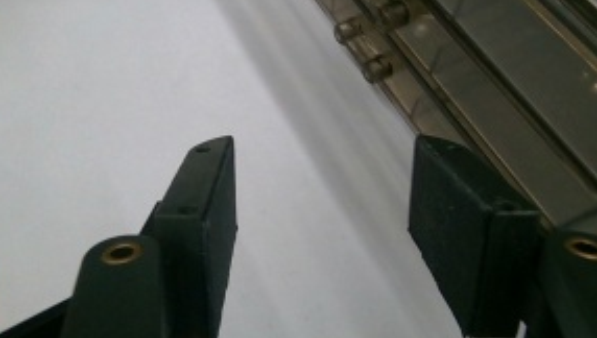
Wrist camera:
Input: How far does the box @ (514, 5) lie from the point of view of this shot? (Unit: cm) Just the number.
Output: 12.3
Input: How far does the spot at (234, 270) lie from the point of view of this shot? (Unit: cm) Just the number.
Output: 19.2
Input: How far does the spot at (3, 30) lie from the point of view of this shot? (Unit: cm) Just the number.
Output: 24.1
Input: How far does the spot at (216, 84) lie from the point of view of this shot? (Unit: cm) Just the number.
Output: 22.6
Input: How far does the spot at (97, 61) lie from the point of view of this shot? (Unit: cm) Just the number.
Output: 23.2
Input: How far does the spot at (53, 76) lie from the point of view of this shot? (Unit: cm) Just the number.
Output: 23.0
